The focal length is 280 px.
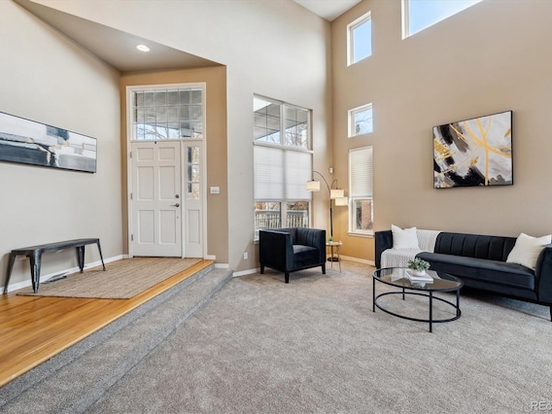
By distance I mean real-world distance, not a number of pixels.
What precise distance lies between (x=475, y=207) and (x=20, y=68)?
623cm

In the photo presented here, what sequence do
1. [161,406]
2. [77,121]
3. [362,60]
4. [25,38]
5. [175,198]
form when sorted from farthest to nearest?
[362,60], [175,198], [77,121], [25,38], [161,406]

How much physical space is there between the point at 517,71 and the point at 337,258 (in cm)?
416

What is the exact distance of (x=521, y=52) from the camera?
365cm

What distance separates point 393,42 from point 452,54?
48.0 inches

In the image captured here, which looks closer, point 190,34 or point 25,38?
point 25,38

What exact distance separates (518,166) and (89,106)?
6.18 meters

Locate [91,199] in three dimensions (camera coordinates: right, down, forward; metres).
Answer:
(-2.81, -0.11, 4.32)

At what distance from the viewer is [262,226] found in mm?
5317

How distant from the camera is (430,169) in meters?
4.67

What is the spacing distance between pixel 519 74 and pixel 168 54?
5.01 meters

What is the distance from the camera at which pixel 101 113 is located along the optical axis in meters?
4.49

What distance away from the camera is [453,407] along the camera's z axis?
5.46 ft

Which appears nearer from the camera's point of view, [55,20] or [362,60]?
[55,20]

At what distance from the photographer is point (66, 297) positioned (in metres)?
2.94

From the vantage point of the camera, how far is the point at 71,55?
12.9ft

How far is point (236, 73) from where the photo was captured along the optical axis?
4800mm

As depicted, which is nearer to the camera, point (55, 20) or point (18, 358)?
point (18, 358)

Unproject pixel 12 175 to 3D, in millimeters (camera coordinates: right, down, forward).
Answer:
(-2972, -357, 3210)

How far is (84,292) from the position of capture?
3.09 m

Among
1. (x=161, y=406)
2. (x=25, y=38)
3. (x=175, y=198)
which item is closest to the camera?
(x=161, y=406)

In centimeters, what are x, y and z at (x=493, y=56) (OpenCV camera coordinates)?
(312, -216, 391)

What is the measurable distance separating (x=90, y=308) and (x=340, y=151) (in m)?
5.23
